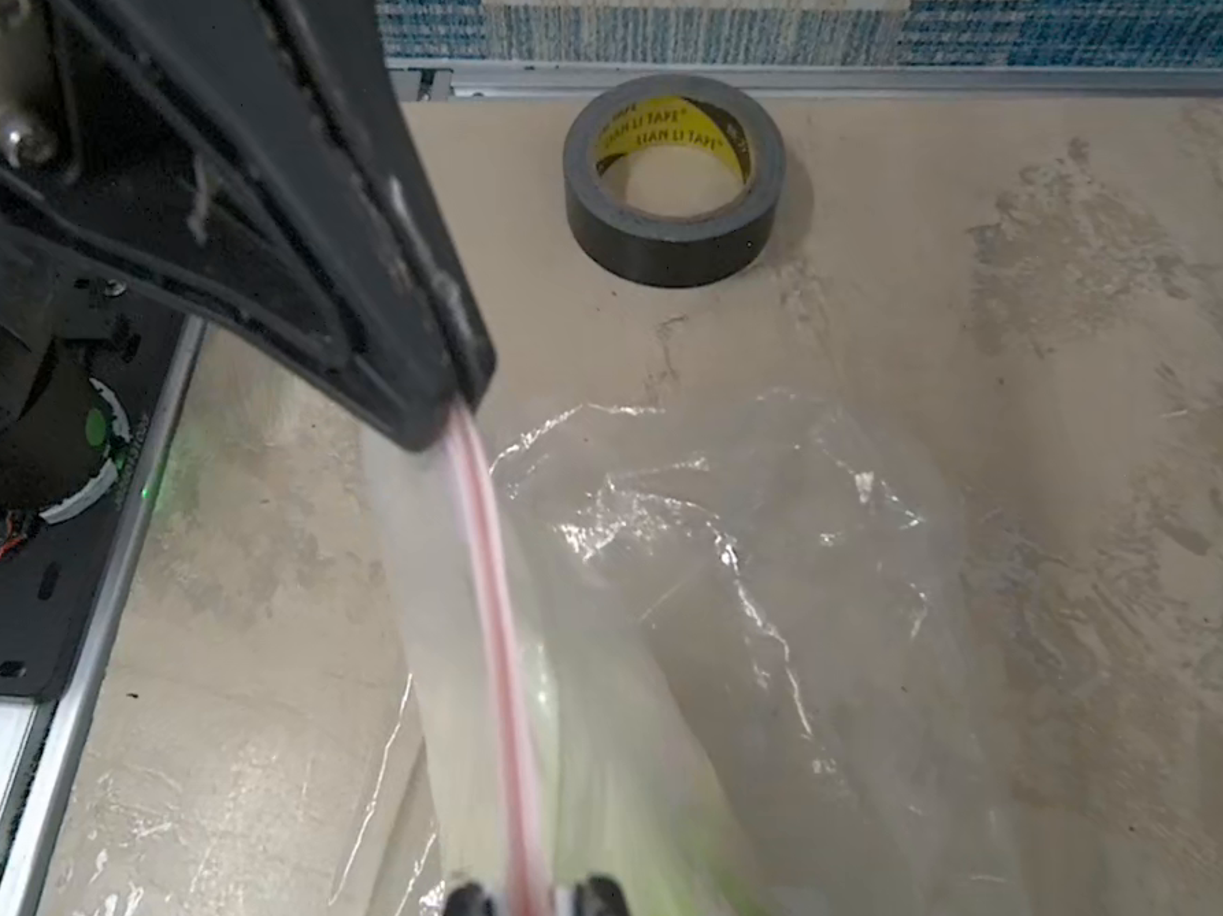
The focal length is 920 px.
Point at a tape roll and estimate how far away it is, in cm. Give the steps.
Position in the image: (670, 110)
Edge pixels: (564, 180), (784, 180)
Size in the image = 784 - 564 = 220 px
Physical size ≈ 10.3 cm
Depth = focal length * physical size / size in the image = 920 * 10.3 / 220 = 43.1 cm
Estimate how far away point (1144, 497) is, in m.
0.377
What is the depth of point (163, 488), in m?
0.409
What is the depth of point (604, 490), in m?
0.394
